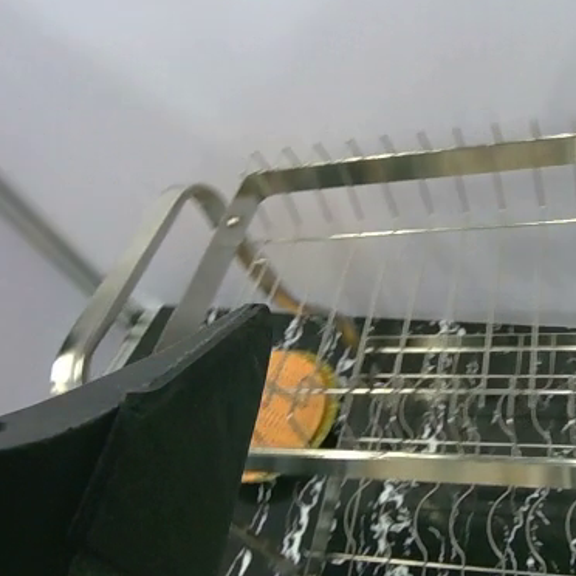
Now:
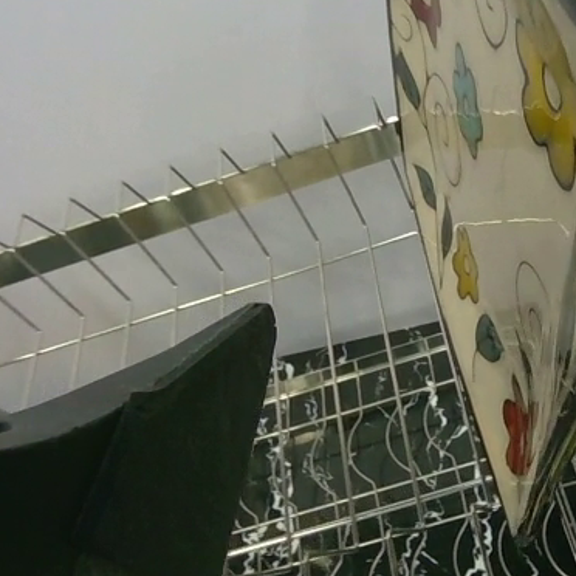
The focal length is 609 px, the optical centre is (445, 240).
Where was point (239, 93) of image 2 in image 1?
[508, 88]
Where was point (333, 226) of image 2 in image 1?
[541, 214]
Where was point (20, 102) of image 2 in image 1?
[358, 64]
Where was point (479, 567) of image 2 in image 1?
out of view
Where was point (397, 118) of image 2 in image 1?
out of view
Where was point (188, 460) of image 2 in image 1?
on the gripper
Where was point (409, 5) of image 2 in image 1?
out of view
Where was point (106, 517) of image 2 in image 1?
on the gripper
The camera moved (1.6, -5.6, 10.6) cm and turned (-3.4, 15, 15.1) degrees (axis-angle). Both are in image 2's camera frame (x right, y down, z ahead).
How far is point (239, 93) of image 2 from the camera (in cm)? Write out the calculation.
Same point in image 1: (508, 88)
Lens distortion: small
With the camera's turn undone = (508, 88) rotated by (3.4, -15, -15.1) degrees = (301, 56)
Disparity in x = 301 - 239 = 62 px
Pixels from centre = 301 - 445 = -144 px
Depth = (focal length * move right - pixels from centre * move ahead) / disparity = (609 * 1.6 - (-144) * 10.6) / 62 = (974.4 - (-1526.4)) / 62 = 2500.8 / 62 = 40.3 cm
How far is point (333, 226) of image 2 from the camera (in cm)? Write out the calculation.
Same point in image 1: (541, 214)
Lens distortion: small
With the camera's turn undone = (541, 214) rotated by (3.4, -15, -15.1) degrees = (368, 175)
Disparity in y = 175 - 226 = -51 px
Pixels from centre = 175 - 240 = -65 px
Depth = (focal length * move down - pixels from centre * move ahead) / disparity = (609 * (-5.6) - (-65) * 10.6) / (-51) = (-3410.4 - (-689)) / (-51) = -2721.4 / (-51) = 53.4 cm
